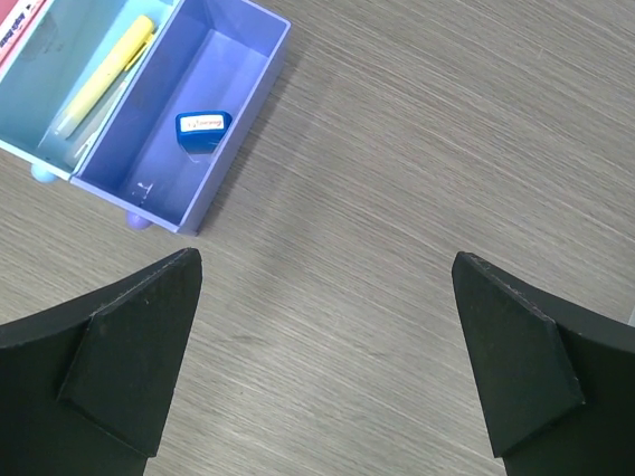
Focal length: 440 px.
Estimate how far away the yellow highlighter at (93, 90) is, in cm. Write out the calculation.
True size ~ 11.4 cm
Opposite edges: (57, 134), (151, 21)
Size in pixels = sqrt((151 - 57)**2 + (134 - 21)**2) = 147 px
Depth = focal length * true size / size in pixels = 440 * 11.4 / 147 = 34.1 cm
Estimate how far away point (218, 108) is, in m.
0.36
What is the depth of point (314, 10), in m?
0.39
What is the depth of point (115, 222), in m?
0.35
